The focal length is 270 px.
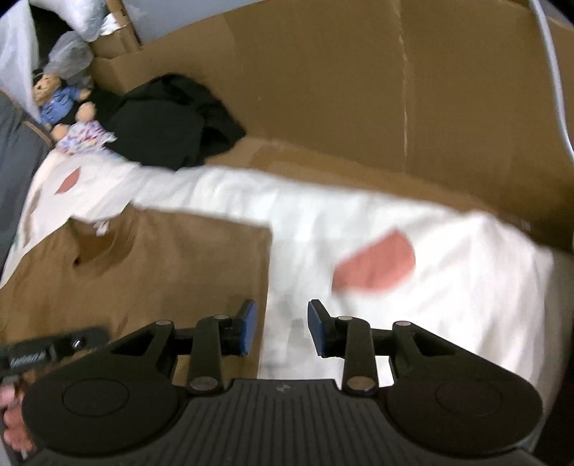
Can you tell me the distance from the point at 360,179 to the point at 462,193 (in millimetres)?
125

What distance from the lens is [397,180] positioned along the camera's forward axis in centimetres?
28.7

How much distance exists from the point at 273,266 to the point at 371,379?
7.35 inches

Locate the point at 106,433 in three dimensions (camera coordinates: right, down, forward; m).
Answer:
(-0.037, 0.039, 0.035)

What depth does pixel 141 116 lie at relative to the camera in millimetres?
376

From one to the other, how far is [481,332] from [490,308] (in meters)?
0.021

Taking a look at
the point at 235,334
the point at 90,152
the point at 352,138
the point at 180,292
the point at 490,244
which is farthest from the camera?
the point at 90,152

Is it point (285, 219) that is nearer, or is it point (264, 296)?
point (264, 296)

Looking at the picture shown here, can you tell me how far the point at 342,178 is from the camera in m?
0.313

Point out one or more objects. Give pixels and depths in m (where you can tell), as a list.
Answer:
- teddy bear (57, 97)
- shirt (161, 272): 0.259 m
- white sheet (448, 287): 0.183 m

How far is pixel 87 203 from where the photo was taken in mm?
401

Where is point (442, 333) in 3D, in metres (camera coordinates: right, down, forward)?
(0.118, 0.067, 0.166)

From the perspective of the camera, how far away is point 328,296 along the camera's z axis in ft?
0.688

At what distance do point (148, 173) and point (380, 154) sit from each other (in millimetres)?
367

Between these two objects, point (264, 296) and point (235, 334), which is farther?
point (264, 296)

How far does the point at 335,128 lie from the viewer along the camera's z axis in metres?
0.303

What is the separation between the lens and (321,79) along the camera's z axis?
0.836 ft

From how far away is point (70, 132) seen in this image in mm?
512
